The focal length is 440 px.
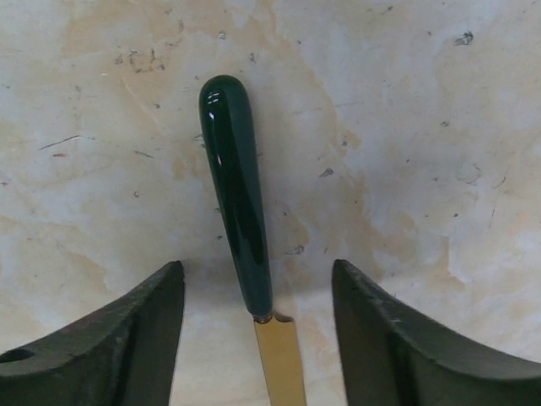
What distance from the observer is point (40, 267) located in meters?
0.142

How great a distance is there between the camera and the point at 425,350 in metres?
0.078

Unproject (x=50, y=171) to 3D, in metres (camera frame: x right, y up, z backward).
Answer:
(-0.065, 0.009, -0.129)

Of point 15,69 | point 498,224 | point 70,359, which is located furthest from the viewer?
point 498,224

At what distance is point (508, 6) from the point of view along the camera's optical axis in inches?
5.12

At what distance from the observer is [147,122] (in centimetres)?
12.8

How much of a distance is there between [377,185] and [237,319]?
0.071m

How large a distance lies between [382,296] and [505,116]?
79 millimetres

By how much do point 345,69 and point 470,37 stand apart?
3.9 cm

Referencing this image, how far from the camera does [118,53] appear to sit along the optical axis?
11.9 cm

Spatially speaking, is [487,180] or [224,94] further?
[487,180]

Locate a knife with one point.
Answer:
[239,199]

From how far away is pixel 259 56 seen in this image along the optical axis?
0.410 feet

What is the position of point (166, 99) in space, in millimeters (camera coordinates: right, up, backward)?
(-30, 29, -126)

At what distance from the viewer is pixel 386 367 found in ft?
0.277

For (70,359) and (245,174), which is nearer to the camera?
(70,359)

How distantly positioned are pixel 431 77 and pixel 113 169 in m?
0.100

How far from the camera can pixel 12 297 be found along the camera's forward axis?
145mm
